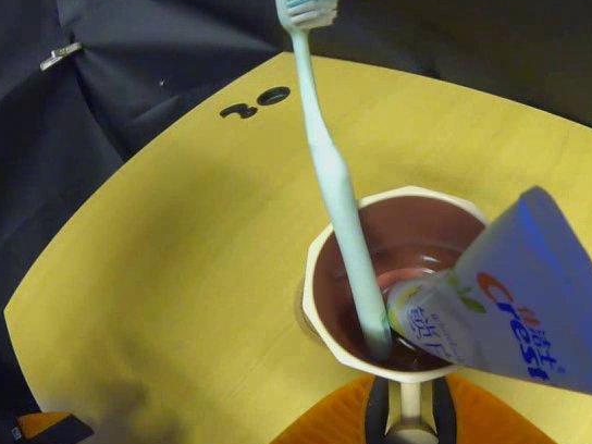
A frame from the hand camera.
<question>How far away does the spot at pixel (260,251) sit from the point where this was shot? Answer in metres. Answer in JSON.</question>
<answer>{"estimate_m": 0.340}</answer>
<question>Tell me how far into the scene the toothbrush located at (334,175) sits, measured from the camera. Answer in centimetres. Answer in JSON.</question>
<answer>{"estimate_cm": 11.4}</answer>
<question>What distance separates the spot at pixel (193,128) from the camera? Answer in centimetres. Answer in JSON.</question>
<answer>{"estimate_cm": 56.0}</answer>
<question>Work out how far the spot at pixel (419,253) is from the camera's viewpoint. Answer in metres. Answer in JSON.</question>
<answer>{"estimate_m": 0.144}</answer>
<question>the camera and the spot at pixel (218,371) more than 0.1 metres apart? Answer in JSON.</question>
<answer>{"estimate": true}</answer>
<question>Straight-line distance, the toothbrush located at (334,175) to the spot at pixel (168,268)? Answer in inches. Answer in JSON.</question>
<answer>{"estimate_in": 12.6}</answer>
